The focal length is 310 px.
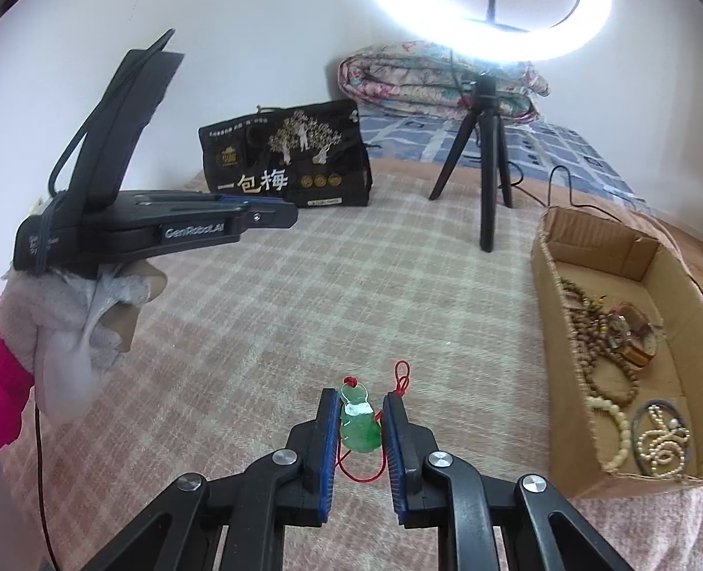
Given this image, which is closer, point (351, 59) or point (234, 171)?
point (234, 171)

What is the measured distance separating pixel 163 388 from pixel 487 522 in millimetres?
255

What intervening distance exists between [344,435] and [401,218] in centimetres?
31.1

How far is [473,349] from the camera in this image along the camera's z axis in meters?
0.22

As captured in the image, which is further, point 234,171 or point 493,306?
point 234,171

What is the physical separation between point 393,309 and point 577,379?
0.16 metres

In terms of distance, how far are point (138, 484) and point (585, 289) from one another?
42.4 cm

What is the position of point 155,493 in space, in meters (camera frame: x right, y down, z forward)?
(-0.138, 0.139, 0.148)

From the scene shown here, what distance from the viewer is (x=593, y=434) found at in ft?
0.32

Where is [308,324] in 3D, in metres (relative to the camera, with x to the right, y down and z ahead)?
(-0.036, 0.032, 0.255)

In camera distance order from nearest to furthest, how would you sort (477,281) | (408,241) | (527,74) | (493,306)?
(493,306)
(477,281)
(408,241)
(527,74)

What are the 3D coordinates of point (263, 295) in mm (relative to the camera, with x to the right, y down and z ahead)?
(-84, 8, 290)

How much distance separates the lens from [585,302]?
8.62 inches

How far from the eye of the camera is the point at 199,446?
0.18m

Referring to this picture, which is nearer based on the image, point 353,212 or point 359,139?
point 359,139

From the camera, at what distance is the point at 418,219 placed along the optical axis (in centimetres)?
37.6

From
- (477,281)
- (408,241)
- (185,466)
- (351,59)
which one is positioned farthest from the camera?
(351,59)

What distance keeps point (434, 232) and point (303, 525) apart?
33.2 centimetres

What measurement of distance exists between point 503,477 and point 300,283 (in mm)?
238

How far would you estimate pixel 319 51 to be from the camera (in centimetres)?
89.8

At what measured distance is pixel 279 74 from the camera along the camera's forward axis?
0.77m

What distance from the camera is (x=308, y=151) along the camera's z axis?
0.38 metres

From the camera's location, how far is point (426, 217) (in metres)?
0.38
